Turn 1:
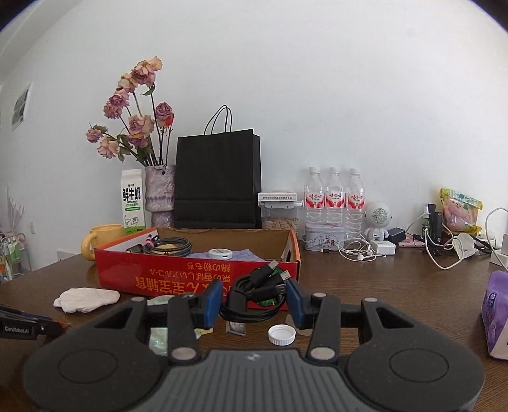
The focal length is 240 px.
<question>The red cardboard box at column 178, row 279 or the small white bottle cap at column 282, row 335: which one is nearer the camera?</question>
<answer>The small white bottle cap.</answer>
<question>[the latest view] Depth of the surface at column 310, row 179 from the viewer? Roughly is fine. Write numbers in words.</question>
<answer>Six hundred ninety-one millimetres.</answer>
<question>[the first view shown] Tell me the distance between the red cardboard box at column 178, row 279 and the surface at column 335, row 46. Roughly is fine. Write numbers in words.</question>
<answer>Eight hundred seventy-two millimetres.</answer>
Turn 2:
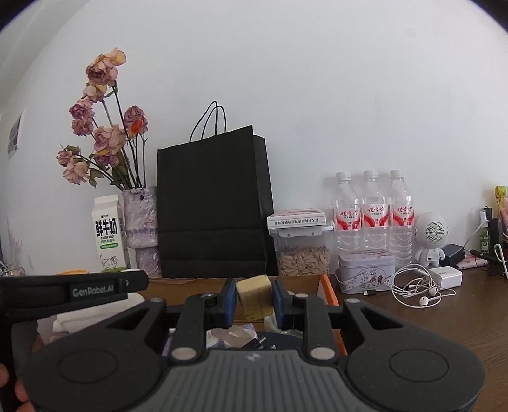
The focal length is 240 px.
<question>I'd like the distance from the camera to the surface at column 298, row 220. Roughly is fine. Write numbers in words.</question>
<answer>Three hundred eighty-four millimetres.</answer>
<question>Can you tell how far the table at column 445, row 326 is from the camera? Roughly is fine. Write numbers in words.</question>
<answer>Two hundred fourteen millimetres.</answer>
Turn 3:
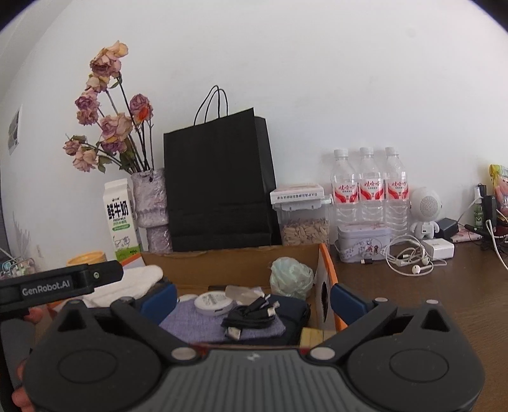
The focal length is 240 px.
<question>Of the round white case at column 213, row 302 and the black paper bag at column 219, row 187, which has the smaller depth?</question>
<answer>The round white case.</answer>
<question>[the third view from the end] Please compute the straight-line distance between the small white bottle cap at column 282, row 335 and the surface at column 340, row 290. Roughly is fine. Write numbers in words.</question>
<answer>One hundred sixty-nine millimetres.</answer>
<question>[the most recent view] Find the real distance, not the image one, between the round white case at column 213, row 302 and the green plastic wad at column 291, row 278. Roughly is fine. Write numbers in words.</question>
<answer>One hundred eleven millimetres.</answer>
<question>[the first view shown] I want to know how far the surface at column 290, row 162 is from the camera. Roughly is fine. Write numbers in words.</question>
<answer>Seven hundred eighteen millimetres.</answer>
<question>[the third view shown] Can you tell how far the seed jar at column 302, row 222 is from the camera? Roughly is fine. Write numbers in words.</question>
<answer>Four hundred sixty-eight millimetres.</answer>
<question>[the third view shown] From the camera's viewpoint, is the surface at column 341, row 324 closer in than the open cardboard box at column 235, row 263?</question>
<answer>Yep.</answer>
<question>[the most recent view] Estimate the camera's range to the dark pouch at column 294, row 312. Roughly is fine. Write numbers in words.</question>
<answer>Two hundred thirty-three millimetres.</answer>
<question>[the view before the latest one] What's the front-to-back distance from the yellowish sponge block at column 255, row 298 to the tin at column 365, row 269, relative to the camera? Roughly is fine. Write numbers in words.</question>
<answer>Two hundred fifty-two millimetres.</answer>
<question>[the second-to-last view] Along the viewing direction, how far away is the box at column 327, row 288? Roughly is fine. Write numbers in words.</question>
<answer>Two hundred forty-nine millimetres.</answer>
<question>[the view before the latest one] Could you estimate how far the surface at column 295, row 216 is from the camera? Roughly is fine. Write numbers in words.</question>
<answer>Three hundred eighty-five millimetres.</answer>
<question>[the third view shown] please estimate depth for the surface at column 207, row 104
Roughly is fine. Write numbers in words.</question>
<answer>Five hundred seventy-three millimetres.</answer>
